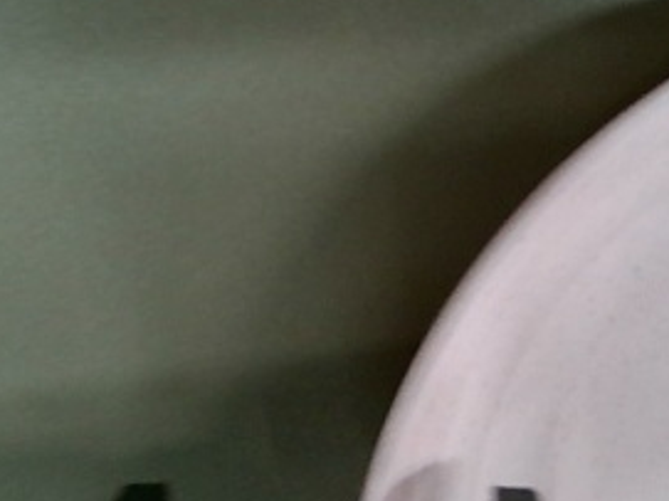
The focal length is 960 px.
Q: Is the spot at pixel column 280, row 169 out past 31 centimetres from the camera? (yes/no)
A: No.
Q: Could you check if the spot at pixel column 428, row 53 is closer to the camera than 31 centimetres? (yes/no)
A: Yes.
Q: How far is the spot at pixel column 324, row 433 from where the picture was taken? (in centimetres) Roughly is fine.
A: 17 centimetres.
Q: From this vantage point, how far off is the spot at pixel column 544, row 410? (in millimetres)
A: 169 millimetres.
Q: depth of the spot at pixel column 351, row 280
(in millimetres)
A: 165 millimetres.
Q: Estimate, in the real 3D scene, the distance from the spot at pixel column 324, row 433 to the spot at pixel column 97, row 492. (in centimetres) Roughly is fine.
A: 4 centimetres.
